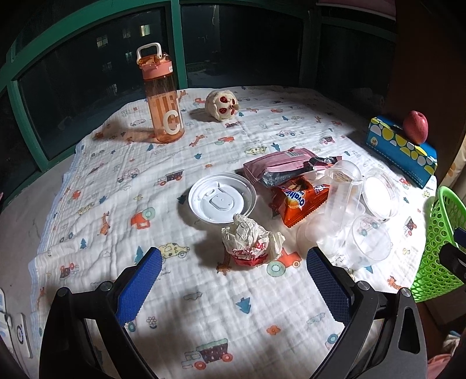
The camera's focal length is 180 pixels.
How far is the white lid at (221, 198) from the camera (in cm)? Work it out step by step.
Real size ≈ 9.8 cm
Endpoints: (189, 203), (256, 194)
Apparent size = √((256 - 189)² + (203 - 194)²) = 68 px
Depth = focal length × real size / apparent size = 180 × 9.8 / 68 = 25.9 cm
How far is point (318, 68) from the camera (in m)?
0.644
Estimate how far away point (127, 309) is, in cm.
6.1
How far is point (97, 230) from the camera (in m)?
0.234
